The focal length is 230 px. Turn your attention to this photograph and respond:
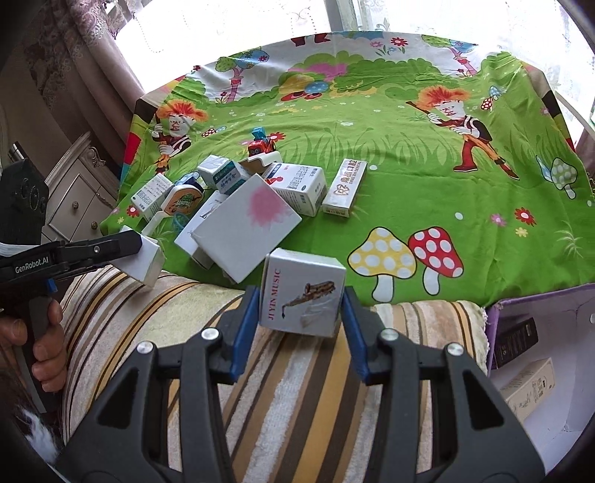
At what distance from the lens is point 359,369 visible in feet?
0.233

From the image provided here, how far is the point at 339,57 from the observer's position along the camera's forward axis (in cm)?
43.5

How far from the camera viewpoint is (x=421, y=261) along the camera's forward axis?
0.630 feet

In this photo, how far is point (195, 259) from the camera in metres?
0.225

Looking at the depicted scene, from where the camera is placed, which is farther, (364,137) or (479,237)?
(364,137)

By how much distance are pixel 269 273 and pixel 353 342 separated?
5.6 centimetres

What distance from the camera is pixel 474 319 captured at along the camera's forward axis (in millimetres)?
126

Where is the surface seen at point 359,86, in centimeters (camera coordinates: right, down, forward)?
(12.6, -31.3, 41.4)

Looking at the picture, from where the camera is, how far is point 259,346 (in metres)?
0.120

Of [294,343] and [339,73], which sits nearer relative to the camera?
[294,343]

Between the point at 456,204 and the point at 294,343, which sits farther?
the point at 456,204

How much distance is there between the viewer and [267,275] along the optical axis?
118 mm

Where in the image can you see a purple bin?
(539, 308)

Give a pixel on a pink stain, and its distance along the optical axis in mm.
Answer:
(267, 206), 215 mm

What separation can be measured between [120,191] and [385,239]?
49.8cm

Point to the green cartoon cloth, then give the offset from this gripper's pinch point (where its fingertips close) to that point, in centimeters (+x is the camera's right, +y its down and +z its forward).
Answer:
[409, 156], offset (14.3, -13.6, 14.1)

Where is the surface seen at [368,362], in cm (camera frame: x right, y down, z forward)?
(2.3, 4.5, 6.7)

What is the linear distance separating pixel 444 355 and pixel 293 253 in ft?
0.319

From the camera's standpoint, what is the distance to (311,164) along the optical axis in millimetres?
305

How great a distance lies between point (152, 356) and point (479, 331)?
7.65 inches
